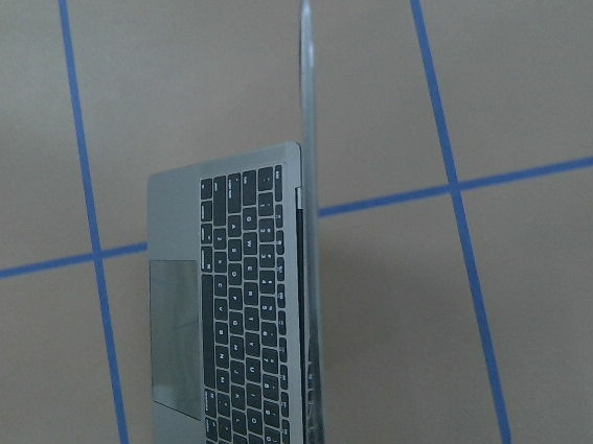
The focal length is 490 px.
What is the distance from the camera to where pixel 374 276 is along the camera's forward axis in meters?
0.517

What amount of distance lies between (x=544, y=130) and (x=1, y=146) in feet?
2.005

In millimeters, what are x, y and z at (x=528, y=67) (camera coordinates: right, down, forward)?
(243, -162, 512)

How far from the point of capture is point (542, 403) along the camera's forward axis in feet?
1.611

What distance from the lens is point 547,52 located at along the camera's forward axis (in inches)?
20.10

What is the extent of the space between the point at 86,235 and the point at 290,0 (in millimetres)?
355

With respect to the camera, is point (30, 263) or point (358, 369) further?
point (30, 263)

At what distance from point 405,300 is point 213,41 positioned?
0.359 meters

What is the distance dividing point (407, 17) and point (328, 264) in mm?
283

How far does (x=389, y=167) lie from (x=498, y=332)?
0.663 ft

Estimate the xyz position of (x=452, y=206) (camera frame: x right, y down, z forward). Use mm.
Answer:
(163, -16, 512)

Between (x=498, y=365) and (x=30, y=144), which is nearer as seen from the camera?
(x=498, y=365)

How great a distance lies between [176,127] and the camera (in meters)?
0.550

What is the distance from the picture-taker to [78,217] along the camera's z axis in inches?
21.86

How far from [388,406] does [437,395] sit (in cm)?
5.1

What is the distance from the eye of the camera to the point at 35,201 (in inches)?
22.11

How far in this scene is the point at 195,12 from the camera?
557 millimetres

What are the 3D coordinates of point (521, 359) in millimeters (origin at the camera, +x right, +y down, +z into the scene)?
(226, 139, 496)

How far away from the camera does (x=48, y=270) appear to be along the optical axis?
55.4 cm

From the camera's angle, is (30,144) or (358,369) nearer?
(358,369)

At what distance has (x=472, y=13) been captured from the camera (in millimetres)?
522
